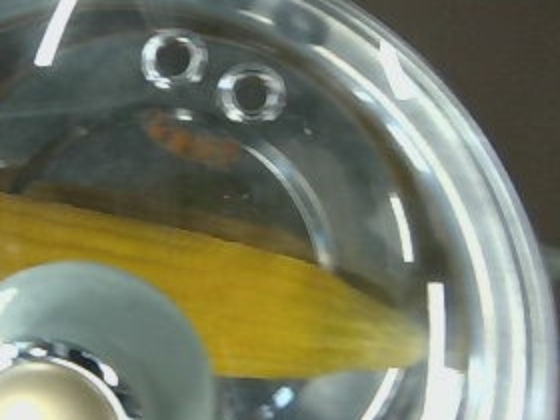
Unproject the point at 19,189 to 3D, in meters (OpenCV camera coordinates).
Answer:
(-0.088, -0.007, 0.305)

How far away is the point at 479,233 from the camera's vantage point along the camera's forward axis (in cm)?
26.5

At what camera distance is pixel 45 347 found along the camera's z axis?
0.665 feet

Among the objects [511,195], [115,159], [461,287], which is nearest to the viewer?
[511,195]

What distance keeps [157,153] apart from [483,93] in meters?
0.14

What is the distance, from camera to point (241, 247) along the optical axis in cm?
30.7

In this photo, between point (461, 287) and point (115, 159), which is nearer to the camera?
point (461, 287)

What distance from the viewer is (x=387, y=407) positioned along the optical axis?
30.6cm

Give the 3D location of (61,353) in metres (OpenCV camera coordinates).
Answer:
(-0.048, 0.031, 0.201)

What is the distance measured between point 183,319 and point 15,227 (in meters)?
0.10

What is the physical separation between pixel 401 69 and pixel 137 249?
0.11 m

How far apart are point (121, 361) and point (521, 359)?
11.8 centimetres

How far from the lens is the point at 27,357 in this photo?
20.1 centimetres

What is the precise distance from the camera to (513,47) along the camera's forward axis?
1.218ft

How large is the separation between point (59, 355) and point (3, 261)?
11.1cm

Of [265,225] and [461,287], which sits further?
[265,225]

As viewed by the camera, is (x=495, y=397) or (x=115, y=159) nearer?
(x=495, y=397)

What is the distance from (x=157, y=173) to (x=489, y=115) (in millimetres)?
143

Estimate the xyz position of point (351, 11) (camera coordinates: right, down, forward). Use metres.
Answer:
(0.019, -0.052, 0.242)

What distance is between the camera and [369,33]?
24.4 centimetres

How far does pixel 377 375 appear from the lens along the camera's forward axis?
308 millimetres

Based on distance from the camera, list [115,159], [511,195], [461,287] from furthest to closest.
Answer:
[115,159] > [461,287] > [511,195]

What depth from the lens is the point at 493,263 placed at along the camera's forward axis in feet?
0.87
